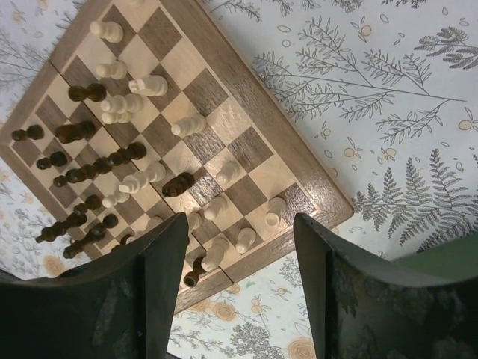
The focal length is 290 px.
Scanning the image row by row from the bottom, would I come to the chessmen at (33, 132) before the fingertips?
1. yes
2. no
2
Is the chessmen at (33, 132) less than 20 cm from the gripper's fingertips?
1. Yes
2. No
2
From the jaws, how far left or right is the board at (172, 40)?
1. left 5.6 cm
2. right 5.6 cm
1
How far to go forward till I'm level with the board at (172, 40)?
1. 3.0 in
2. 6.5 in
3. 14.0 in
2
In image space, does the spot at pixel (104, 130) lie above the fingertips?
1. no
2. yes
2
